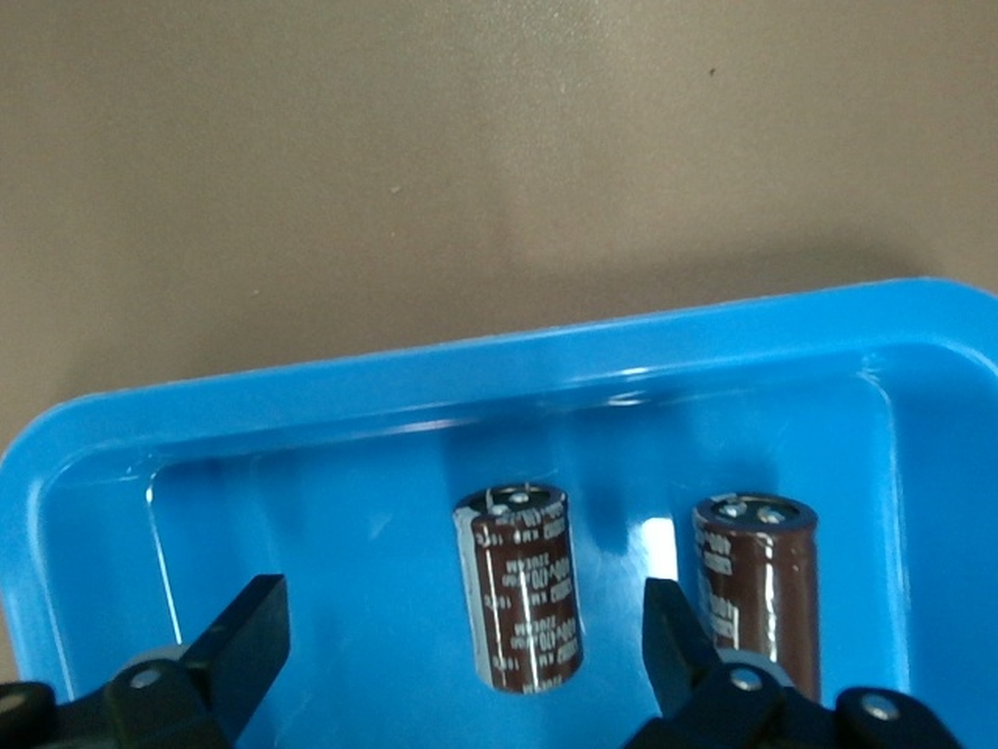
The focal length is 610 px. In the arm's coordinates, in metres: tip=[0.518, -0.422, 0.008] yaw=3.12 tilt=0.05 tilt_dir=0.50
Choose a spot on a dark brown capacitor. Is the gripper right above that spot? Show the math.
Dark brown capacitor: at (757, 554)
Going straight down, the gripper lands at: (465, 609)
Error right in the picture ≈ 0.072 m
Error up in the picture ≈ 0.022 m
Picture right, in the arm's axes = (cos(yaw), sin(yaw)) = (cos(3.12), sin(3.12)) = (-1.000, 0.022)
Picture up, in the arm's axes = (-sin(yaw), cos(yaw)) = (-0.022, -1.000)
Move = error right × picture right + error up × picture up = 0.072 × (-1.000, 0.022) + 0.022 × (-0.022, -1.000) = (-0.072, -0.020) m
Goal = tip + move = (0.518, -0.422) + (-0.072, -0.020) = (0.446, -0.442) m
Length of the move = √((-0.072)² + (-0.020)²) = 0.075 m
Lined up (within 0.02 m)? 0.075 ≥ 0.02, so no
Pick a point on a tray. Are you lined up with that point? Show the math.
Tray: at (847, 401)
Going straight down, the gripper lands at: (465, 609)
Error right in the picture ≈ 0.105 m
Error up in the picture ≈ 0.054 m
Picture right, in the arm's axes = (cos(yaw), sin(yaw)) = (cos(3.12), sin(3.12)) = (-1.000, 0.022)
Picture up, in the arm's axes = (-sin(yaw), cos(yaw)) = (-0.022, -1.000)
Move = error right × picture right + error up × picture up = 0.105 × (-1.000, 0.022) + 0.054 × (-0.022, -1.000) = (-0.106, -0.052) m
Goal = tip + move = (0.518, -0.422) + (-0.106, -0.052) = (0.412, -0.474) m
Length of the move = √((-0.106)² + (-0.052)²) = 0.118 m
Lined up (within 0.02 m)? 0.118 ≥ 0.02, so no
